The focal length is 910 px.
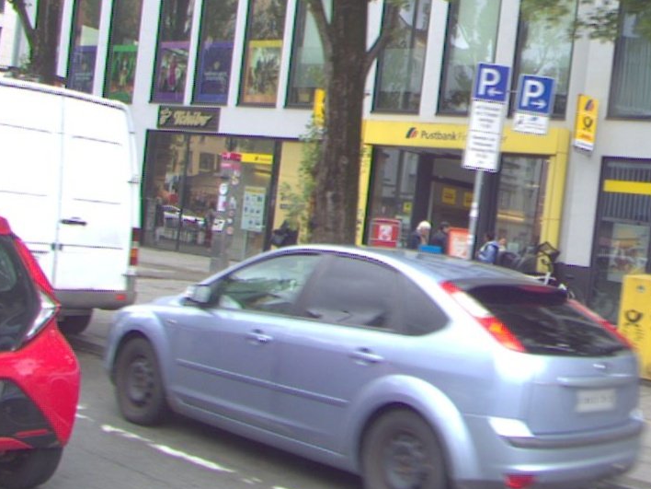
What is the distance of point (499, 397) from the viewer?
15.5 feet

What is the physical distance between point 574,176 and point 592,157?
760 mm

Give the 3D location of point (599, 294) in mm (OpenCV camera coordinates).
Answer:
(6226, 1092, 20121)

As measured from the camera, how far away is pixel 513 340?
5025 millimetres

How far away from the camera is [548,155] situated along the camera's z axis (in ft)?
67.7

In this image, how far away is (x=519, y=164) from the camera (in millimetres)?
22496

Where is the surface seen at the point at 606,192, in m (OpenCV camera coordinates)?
(6.07, -1.12, 19.14)

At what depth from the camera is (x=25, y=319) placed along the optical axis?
4.72m

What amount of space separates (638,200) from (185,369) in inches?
620

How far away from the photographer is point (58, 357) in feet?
15.6

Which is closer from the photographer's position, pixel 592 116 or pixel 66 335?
pixel 66 335

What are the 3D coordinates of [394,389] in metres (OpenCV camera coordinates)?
(0.38, 0.77, 5.05)

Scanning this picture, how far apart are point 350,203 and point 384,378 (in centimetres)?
837

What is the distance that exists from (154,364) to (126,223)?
378 centimetres

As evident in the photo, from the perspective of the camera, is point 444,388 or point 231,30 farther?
point 231,30

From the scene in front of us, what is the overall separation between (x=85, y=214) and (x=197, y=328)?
3928mm

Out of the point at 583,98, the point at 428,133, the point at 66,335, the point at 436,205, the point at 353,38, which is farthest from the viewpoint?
the point at 436,205

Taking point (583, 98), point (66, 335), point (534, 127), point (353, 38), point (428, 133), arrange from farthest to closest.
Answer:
point (428, 133)
point (583, 98)
point (353, 38)
point (534, 127)
point (66, 335)

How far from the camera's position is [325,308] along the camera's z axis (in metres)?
6.13

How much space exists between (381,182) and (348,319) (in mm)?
18944

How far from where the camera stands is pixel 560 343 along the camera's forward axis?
537 centimetres

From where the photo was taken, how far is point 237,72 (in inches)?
1082

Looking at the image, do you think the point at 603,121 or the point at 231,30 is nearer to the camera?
the point at 603,121
